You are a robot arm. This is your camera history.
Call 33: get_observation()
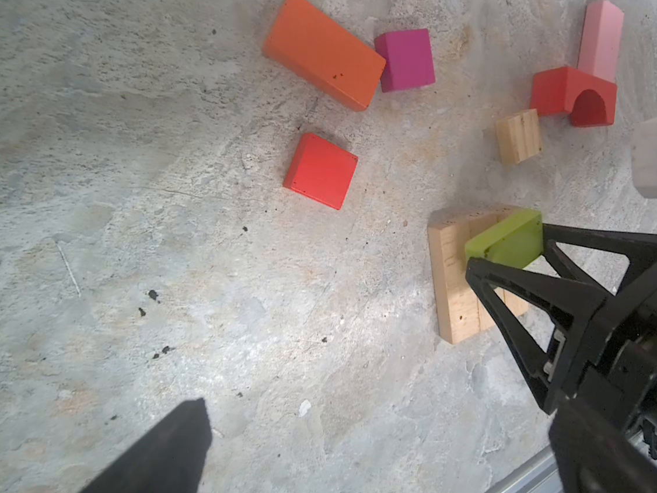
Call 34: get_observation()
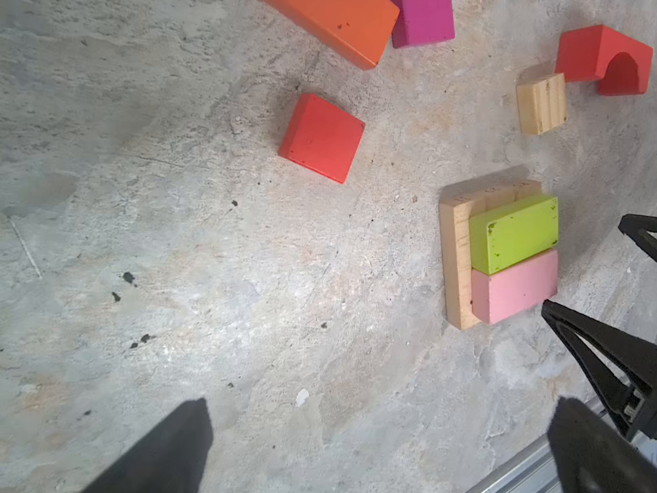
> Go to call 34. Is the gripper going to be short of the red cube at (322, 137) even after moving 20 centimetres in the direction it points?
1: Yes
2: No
2
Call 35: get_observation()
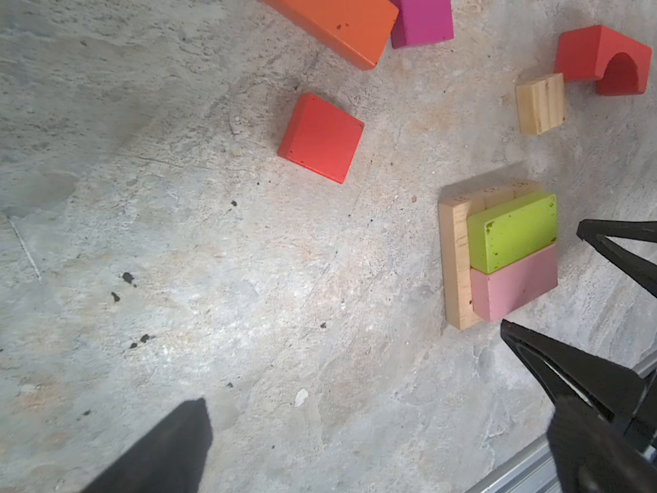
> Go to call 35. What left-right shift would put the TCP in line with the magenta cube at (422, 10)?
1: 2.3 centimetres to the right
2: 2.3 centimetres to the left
1
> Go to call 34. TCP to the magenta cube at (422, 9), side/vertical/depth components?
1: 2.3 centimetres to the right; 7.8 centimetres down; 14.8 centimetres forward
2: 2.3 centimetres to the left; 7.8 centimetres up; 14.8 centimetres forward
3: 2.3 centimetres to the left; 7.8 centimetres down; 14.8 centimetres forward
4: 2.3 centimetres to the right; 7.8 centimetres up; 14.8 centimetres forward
4
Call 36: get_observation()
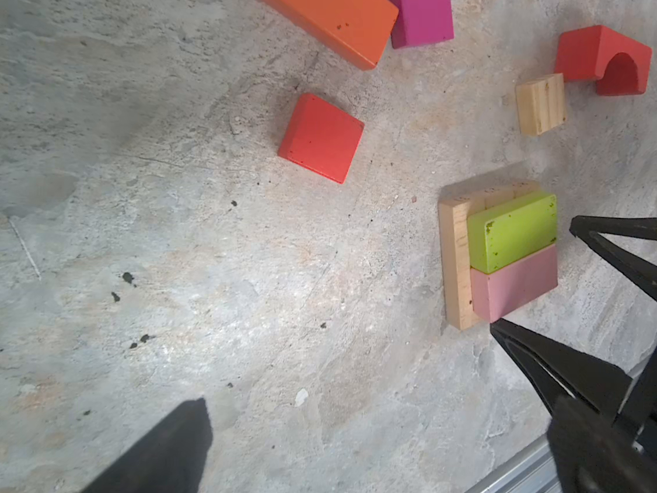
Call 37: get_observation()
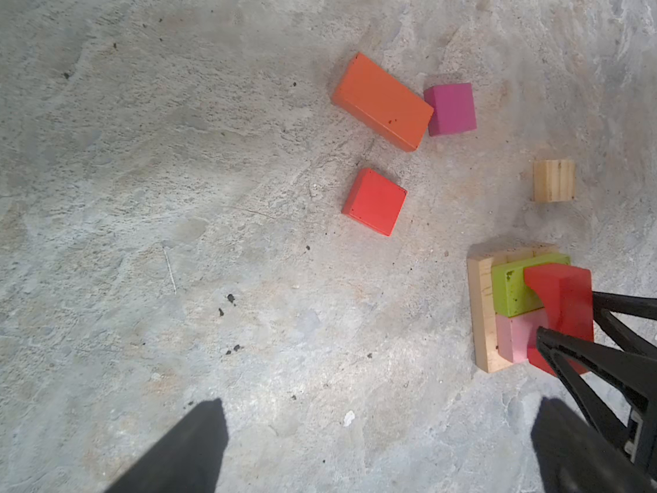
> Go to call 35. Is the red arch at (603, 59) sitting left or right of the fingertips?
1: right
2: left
1
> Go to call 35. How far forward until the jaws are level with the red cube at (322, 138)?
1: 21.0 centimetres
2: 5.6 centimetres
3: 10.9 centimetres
3
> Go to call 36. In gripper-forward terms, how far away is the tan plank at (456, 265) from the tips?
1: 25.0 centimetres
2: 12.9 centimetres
2
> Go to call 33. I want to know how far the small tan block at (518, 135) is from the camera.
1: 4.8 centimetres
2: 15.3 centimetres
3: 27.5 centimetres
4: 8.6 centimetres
3
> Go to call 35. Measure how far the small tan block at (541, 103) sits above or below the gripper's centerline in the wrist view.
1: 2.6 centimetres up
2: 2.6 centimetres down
1
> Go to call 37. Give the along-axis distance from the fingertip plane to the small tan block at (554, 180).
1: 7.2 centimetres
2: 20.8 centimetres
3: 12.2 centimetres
2
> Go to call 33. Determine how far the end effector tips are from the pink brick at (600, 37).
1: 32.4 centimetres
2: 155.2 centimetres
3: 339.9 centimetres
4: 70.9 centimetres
1
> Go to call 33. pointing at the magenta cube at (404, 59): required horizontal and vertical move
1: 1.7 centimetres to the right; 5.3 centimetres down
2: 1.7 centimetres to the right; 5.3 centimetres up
2
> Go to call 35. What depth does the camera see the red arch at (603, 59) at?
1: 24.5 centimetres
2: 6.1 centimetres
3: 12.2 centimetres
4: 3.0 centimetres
1
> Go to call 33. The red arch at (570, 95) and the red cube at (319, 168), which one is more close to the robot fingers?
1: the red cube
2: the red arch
1
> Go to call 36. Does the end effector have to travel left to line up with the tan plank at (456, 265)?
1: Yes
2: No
2
